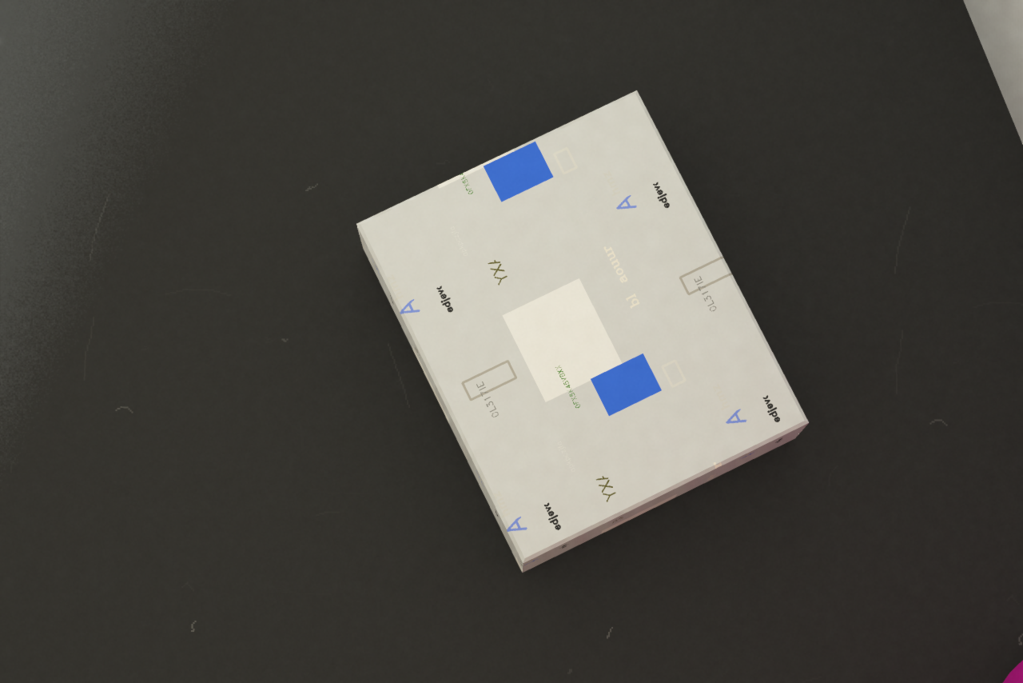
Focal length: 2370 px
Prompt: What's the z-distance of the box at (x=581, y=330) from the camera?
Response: 53.3 centimeters

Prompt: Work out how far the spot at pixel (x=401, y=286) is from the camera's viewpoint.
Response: 53.5 centimeters

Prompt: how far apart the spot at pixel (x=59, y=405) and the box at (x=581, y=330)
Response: 12.6 centimeters

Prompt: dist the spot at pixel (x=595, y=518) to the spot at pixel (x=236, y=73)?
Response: 14.2 centimeters

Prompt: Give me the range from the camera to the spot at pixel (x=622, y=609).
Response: 55.0 centimeters

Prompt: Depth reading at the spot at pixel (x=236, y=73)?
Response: 57.3 centimeters

